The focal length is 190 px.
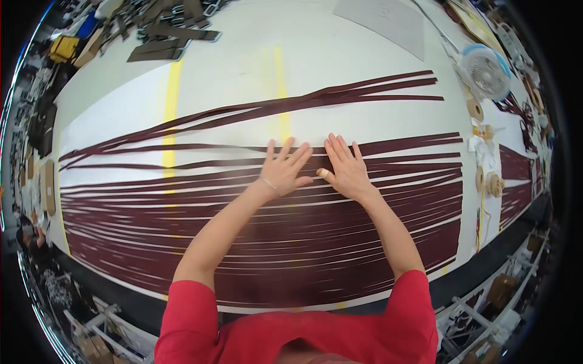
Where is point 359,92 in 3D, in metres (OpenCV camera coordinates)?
(0.213, -0.237, 0.425)

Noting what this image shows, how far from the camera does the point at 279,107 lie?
1.420 feet

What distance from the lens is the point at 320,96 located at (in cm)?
42.5

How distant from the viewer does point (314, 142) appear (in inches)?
16.91

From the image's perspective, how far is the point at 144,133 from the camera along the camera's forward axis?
1.417 ft

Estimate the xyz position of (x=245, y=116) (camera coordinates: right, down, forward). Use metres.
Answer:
(-0.084, -0.160, 0.438)

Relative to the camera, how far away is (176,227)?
43.8 cm

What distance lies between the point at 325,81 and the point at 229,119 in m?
0.264

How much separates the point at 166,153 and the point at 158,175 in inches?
2.54

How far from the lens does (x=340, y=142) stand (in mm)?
391

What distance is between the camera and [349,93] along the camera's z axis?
0.425 meters

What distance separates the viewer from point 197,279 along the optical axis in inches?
10.04

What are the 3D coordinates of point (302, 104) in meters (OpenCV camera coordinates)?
(0.058, -0.186, 0.429)

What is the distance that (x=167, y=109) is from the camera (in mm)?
443
